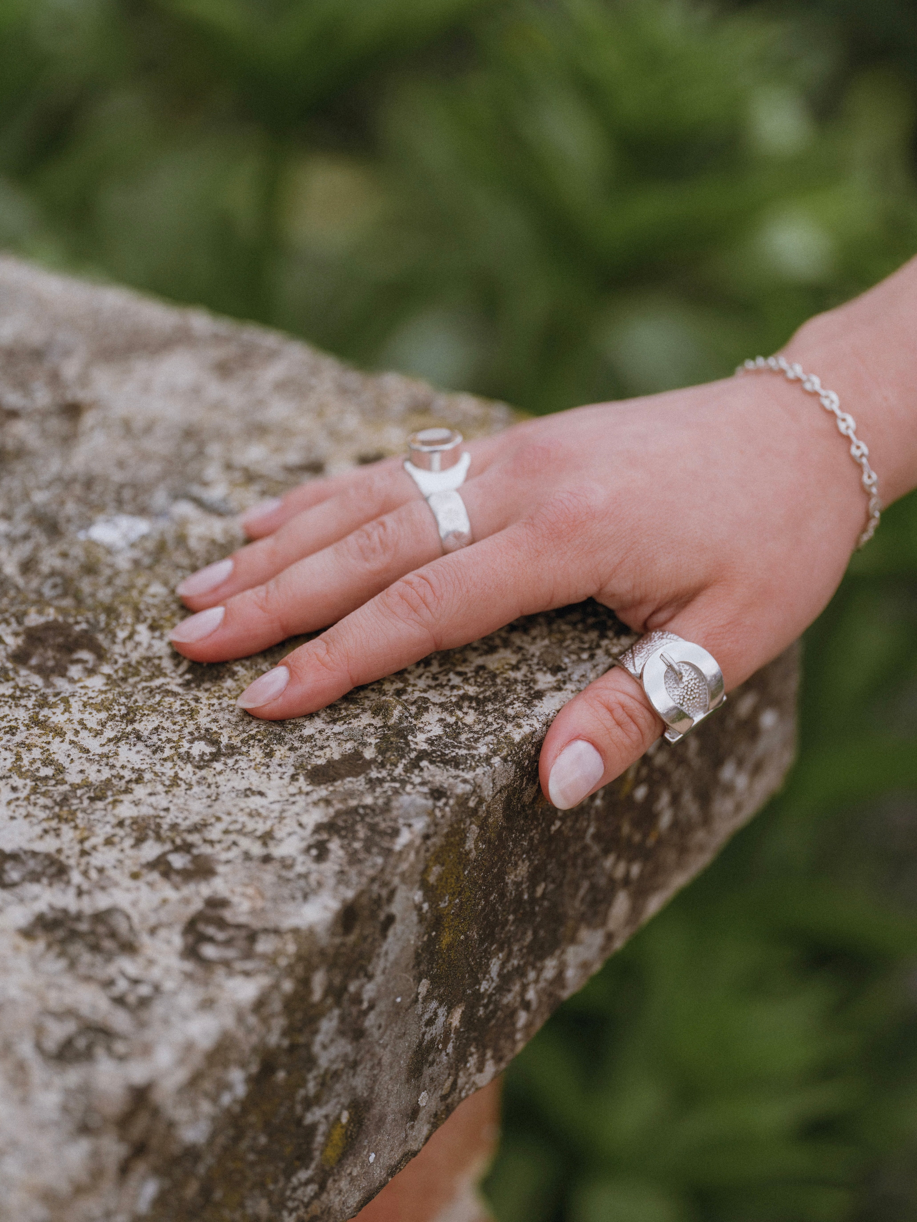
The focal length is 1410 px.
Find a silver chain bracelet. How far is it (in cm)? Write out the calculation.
Location: (841, 428)
Endpoints: (780, 357), (880, 513)
Size in pixels = √((880 - 780)² + (513 - 357)²) = 185 px
Actual size ≈ 4.6 cm
Depth = focal length · actual size / size in pixels = 1410 · 4.6 / 185 = 35.1 cm
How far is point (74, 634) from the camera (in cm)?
33.5
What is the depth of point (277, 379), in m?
0.430
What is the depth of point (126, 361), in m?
0.432
